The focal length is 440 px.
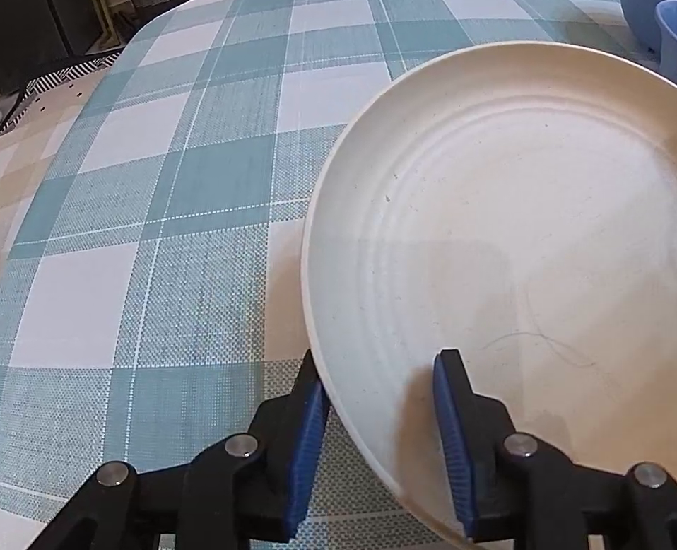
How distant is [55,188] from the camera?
12.19 inches

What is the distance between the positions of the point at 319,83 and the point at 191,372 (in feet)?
0.83

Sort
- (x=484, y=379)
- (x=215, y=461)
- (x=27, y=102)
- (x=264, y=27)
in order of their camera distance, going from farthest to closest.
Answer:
(x=27, y=102)
(x=264, y=27)
(x=484, y=379)
(x=215, y=461)

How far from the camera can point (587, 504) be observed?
2.48 inches

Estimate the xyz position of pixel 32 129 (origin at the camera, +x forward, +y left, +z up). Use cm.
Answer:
(60.4, 55.9, 24.6)

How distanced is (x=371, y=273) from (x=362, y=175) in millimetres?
40

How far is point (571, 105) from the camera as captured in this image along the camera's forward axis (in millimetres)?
192

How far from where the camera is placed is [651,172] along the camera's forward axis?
7.10 inches

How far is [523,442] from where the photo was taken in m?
0.08

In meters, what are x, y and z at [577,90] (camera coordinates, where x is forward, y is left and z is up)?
(0.190, -0.125, 0.098)

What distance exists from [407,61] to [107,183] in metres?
0.27

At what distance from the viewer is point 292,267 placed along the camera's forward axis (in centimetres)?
23.2

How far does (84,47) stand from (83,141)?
2.26m

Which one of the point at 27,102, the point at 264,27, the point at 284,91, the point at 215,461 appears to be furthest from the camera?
the point at 27,102

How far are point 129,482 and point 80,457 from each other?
156 millimetres

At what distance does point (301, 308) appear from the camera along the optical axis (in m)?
0.22

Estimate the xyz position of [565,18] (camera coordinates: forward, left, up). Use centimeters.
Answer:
(39.5, -26.3, 30.3)

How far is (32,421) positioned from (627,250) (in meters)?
0.33

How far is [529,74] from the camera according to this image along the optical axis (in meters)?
0.19

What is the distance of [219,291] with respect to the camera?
0.752ft

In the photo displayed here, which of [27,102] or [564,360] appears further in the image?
[27,102]

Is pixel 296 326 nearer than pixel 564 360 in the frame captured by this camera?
No

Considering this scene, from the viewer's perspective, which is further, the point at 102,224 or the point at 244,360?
the point at 102,224
